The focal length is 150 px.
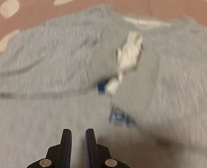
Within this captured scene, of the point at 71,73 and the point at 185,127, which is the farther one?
the point at 71,73

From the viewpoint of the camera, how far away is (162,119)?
142mm

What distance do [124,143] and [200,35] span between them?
21.1 cm

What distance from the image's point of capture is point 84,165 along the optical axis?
135 mm

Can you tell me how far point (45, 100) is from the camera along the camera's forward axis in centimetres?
18.5

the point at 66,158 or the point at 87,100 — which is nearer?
the point at 66,158

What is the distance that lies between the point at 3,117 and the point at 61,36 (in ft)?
0.507

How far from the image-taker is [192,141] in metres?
0.126

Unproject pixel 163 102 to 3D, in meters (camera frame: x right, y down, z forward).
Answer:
(0.062, 0.018, 0.148)

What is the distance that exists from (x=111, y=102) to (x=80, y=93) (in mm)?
43

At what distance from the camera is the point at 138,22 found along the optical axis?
249mm

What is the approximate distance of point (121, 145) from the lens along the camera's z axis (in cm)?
14.4

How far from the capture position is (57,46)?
9.23 inches

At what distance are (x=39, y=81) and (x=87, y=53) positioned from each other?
0.249 ft

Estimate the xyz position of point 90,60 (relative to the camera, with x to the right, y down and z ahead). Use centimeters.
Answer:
(-1.7, -3.0, 19.7)

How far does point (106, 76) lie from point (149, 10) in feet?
0.635

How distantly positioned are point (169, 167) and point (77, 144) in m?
0.097

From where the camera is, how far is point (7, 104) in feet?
0.622

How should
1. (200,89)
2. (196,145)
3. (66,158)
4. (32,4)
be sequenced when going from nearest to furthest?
(66,158) → (196,145) → (200,89) → (32,4)

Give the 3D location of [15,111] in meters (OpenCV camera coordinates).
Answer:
(-0.116, 0.036, 0.181)

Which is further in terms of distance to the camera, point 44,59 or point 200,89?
point 44,59

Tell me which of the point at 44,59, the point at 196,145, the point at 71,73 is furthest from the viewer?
the point at 44,59

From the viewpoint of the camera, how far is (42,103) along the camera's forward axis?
18.3 centimetres
